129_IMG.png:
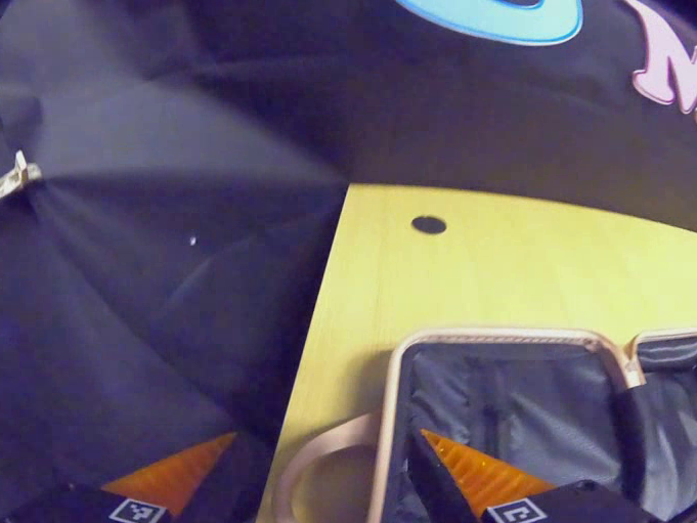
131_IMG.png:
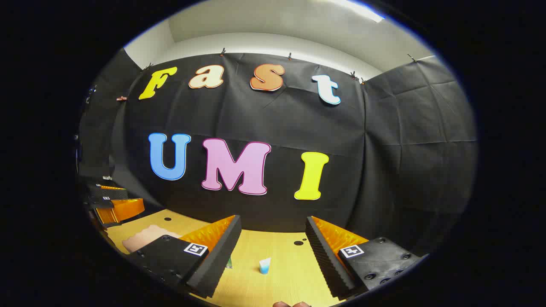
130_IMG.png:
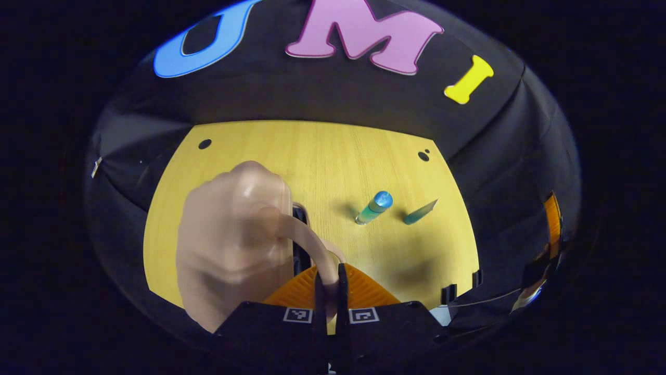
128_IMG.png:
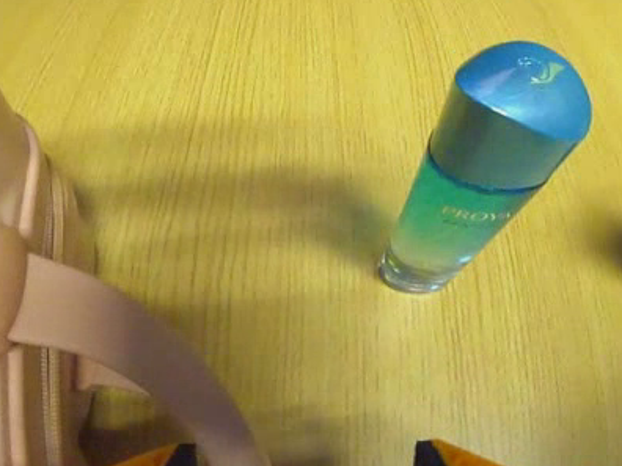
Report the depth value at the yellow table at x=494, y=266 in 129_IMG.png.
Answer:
approx. 42.4 centimetres
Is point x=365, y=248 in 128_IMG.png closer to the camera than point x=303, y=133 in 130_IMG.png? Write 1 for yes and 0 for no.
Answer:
1
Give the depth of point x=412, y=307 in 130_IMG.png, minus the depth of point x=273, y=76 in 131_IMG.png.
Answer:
-66.2 centimetres
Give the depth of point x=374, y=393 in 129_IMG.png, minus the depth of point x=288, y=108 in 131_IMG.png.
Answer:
-45.4 centimetres
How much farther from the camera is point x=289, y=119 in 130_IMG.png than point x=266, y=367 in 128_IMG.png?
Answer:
31.5 centimetres
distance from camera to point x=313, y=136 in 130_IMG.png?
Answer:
approx. 55.6 centimetres
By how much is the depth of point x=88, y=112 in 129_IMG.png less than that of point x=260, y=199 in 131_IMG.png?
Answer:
46.0 centimetres
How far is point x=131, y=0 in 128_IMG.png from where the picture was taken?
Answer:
approx. 33.2 centimetres
